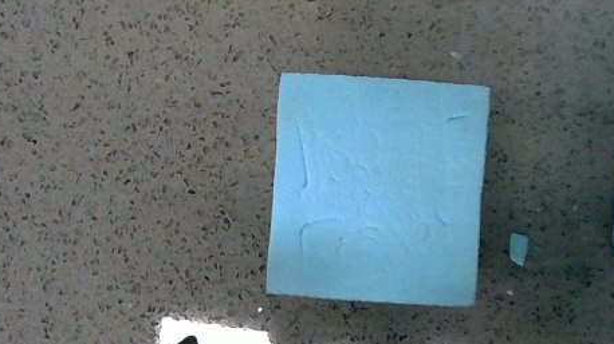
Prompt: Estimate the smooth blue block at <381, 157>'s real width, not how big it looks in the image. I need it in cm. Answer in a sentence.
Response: A grasp on the smooth blue block at <381, 157> requires a jaw opening of about 5.5 centimeters.

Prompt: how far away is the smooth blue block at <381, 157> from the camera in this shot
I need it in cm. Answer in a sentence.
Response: The camera sees the smooth blue block at <381, 157> at a depth of 14.4 centimeters.

